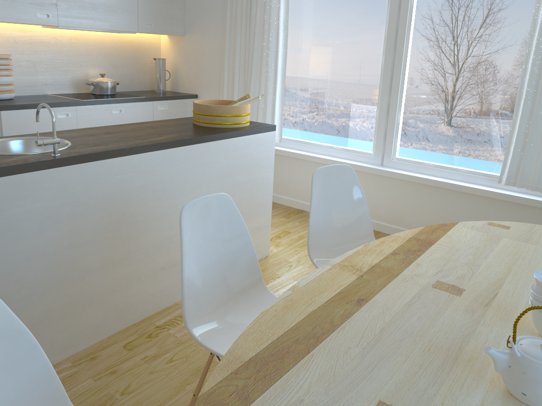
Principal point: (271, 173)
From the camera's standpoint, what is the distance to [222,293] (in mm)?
1759

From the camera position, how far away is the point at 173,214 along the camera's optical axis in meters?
2.55

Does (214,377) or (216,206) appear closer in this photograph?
(214,377)

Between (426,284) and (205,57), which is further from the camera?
(205,57)

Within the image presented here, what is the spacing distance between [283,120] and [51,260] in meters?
2.83

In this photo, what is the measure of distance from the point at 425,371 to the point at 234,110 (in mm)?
2132

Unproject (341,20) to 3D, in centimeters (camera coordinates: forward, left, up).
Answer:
(395, -60, 129)

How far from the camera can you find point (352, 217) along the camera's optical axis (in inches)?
93.2

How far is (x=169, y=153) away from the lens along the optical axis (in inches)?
96.3

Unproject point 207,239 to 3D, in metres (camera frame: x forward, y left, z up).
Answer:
(1.72, 0.23, -0.24)

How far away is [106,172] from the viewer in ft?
7.08

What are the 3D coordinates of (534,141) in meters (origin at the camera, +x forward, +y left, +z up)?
(3.06, -1.72, 0.21)

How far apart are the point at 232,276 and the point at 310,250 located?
513 millimetres

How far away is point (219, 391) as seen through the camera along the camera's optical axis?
38.7 inches

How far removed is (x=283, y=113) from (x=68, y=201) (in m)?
2.73

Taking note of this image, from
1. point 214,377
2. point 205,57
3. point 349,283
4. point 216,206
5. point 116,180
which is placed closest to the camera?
point 214,377

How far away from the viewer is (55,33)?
4.25 metres

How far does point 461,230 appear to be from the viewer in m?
2.00

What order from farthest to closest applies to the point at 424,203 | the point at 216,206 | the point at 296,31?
the point at 296,31 → the point at 424,203 → the point at 216,206

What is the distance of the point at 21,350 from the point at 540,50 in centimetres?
322

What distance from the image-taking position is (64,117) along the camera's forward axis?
12.6 ft

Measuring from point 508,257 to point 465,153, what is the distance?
6.36ft

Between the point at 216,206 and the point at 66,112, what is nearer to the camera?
the point at 216,206
